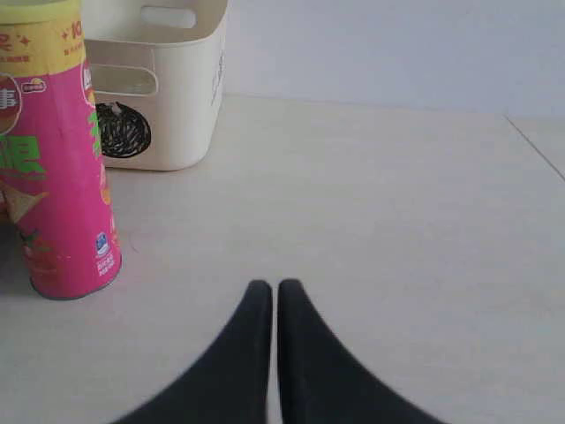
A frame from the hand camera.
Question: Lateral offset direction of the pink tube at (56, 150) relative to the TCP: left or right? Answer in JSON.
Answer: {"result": "left"}

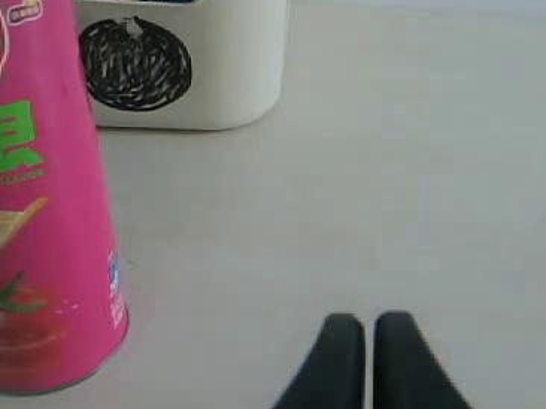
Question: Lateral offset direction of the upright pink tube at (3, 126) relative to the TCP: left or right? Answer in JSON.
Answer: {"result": "left"}

